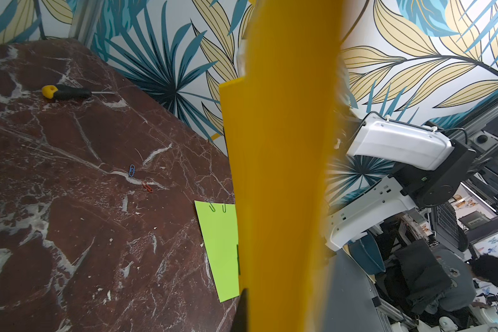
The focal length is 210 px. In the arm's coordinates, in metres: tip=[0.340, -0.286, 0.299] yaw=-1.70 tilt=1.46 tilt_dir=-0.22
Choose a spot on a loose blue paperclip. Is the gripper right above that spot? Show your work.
Loose blue paperclip: at (132, 170)
Spot straight below the gripper: below the image
Error right in the image ≈ -0.099 m
Error up in the image ≈ 0.317 m
Image right, in the arm's axes = (cos(yaw), sin(yaw)) = (cos(-1.70), sin(-1.70)) = (-0.129, -0.992)
Image up, in the arm's axes = (-sin(yaw), cos(yaw)) = (0.992, -0.129)
Move = error right * image right + error up * image up = -0.099 * (-0.129, -0.992) + 0.317 * (0.992, -0.129) = (0.327, 0.057) m
Goal = tip + move = (0.340, -0.286) + (0.327, 0.057) = (0.667, -0.229) m
Length of the move = sqrt(0.327^2 + 0.057^2) = 0.332 m
Lined up (within 0.02 m)? 0.332 >= 0.02, so no
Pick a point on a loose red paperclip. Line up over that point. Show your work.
Loose red paperclip: at (146, 187)
Spot straight below the gripper: below the image
Error right in the image ≈ -0.059 m
Error up in the image ≈ 0.298 m
Image right, in the arm's axes = (cos(yaw), sin(yaw)) = (cos(-1.70), sin(-1.70)) = (-0.129, -0.992)
Image up, in the arm's axes = (-sin(yaw), cos(yaw)) = (0.992, -0.129)
Move = error right * image right + error up * image up = -0.059 * (-0.129, -0.992) + 0.298 * (0.992, -0.129) = (0.303, 0.020) m
Goal = tip + move = (0.340, -0.286) + (0.303, 0.020) = (0.643, -0.266) m
Length of the move = sqrt(0.303^2 + 0.020^2) = 0.304 m
Lined up to begin with (within 0.02 m)? 0.304 >= 0.02, so no
